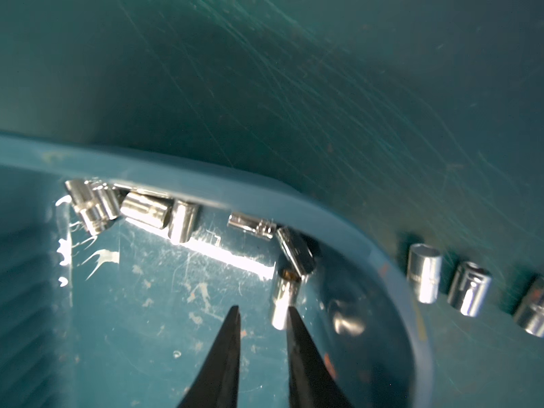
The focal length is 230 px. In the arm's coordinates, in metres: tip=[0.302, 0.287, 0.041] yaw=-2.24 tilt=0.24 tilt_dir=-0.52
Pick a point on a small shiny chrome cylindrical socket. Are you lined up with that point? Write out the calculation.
Small shiny chrome cylindrical socket: pixel (285, 297)
Where the gripper would land: (259, 290)
Error right in the picture ≈ 0.012 m
Error up in the picture ≈ 0.002 m
Picture right, in the arm's axes = (cos(yaw), sin(yaw)) = (cos(-2.24), sin(-2.24)) = (-0.620, -0.784)
Picture up, in the arm's axes = (-sin(yaw), cos(yaw)) = (0.784, -0.620)
Move = error right × picture right + error up × picture up = 0.012 × (-0.620, -0.784) + 0.002 × (0.784, -0.620) = (-0.006, -0.011) m
Goal = tip + move = (0.302, 0.287) + (-0.006, -0.011) = (0.296, 0.276) m
Length of the move = √((-0.006)² + (-0.011)²) = 0.013 m
Lined up (within 0.02 m)? 0.013 < 0.02, so yes
